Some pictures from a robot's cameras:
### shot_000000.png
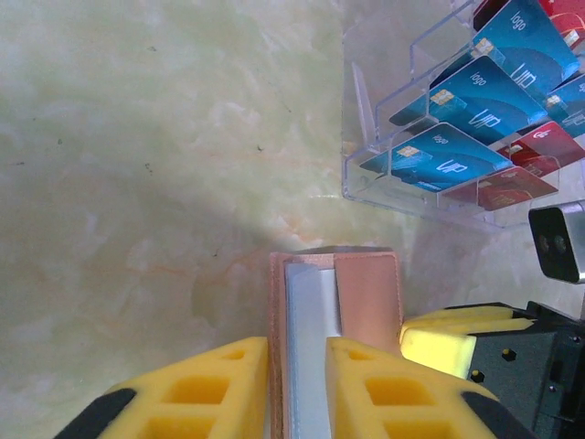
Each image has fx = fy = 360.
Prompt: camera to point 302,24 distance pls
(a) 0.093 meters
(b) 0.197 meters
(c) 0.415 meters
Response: b

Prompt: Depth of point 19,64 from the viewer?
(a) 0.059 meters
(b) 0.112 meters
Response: b

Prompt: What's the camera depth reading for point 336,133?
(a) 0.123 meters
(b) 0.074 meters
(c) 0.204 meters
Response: c

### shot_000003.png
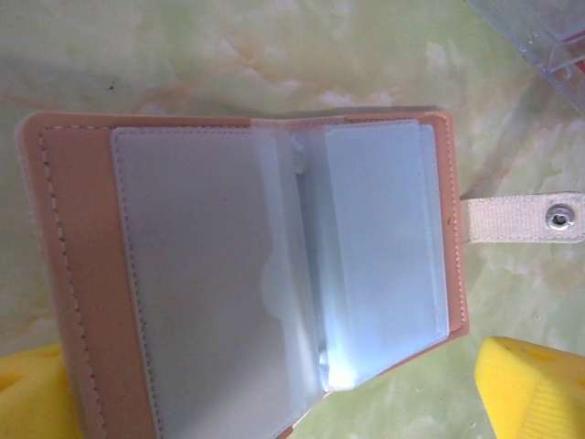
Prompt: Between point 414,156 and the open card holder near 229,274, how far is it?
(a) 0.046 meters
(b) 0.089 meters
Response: b

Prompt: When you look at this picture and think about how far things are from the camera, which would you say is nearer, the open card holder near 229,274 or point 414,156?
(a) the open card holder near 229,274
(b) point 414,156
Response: a

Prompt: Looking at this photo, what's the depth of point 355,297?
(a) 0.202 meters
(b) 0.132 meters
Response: b

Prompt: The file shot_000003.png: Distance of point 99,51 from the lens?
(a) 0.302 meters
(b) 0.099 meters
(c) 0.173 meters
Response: b

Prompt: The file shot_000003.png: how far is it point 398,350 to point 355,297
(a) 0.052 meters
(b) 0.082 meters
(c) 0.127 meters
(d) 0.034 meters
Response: d

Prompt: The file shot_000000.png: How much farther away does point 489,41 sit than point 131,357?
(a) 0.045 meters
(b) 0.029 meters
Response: a

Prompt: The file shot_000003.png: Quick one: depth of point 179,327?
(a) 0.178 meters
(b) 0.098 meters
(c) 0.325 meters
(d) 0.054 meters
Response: b

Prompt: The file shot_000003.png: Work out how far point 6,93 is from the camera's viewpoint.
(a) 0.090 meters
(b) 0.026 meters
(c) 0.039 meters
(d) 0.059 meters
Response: a

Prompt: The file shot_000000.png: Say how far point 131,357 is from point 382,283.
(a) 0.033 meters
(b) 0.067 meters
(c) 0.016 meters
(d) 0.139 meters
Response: d

